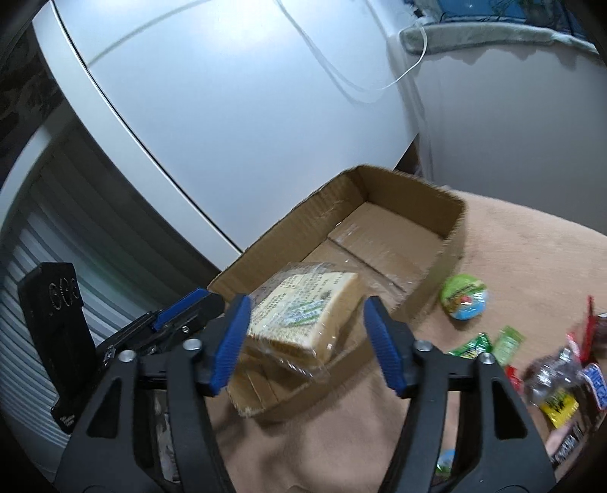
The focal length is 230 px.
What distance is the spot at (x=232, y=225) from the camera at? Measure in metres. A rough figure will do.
The depth is 0.32m.
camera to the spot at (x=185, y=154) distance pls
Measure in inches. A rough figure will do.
Estimated at 10in.
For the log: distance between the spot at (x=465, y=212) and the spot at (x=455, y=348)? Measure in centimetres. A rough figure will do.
I get 11cm.
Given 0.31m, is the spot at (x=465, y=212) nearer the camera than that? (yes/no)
yes
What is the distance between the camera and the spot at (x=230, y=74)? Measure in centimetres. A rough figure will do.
I'd estimate 25cm.
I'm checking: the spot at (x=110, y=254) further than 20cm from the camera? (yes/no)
yes
